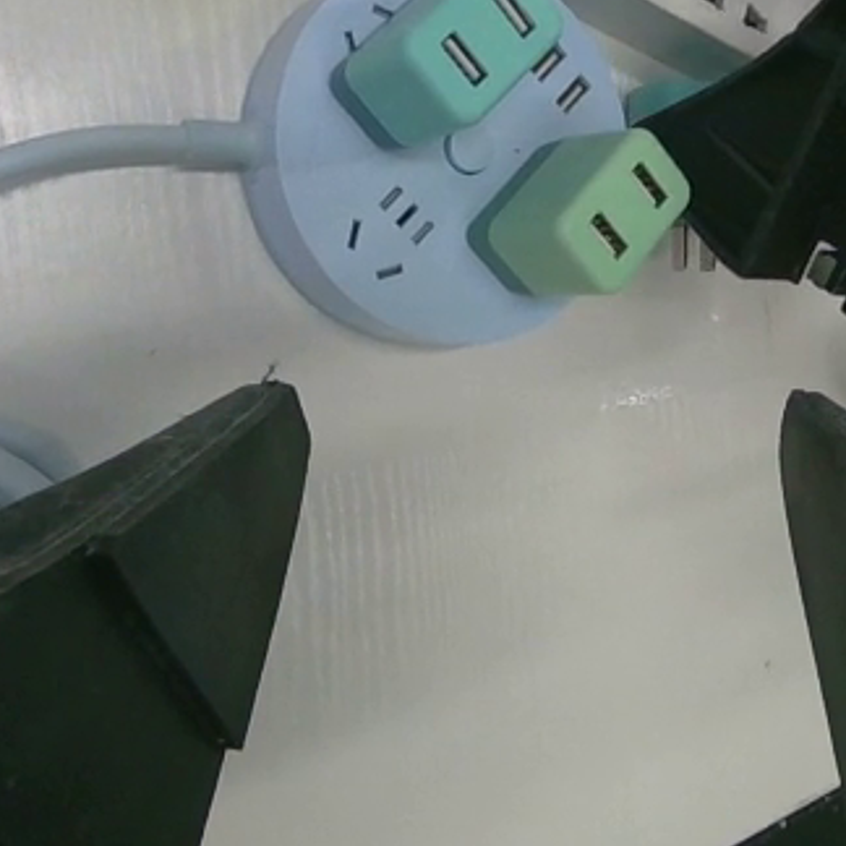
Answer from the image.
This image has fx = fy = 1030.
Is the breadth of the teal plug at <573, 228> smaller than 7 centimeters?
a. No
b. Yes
b
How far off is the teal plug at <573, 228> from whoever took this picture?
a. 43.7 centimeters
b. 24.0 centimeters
b
